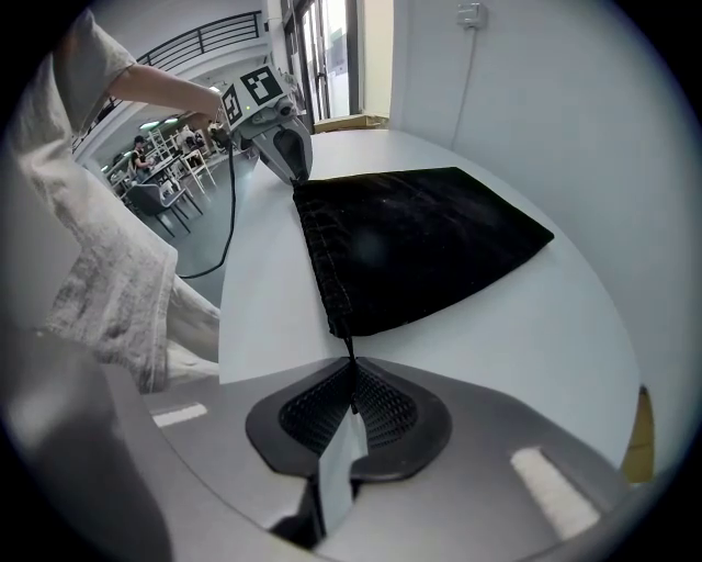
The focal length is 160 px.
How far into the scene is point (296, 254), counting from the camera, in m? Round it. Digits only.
0.18
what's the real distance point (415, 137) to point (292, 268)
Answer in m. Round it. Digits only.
0.72
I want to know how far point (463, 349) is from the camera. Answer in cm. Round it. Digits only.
11
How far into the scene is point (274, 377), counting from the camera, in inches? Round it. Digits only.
4
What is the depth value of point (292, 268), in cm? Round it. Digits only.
17
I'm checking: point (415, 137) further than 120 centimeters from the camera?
no
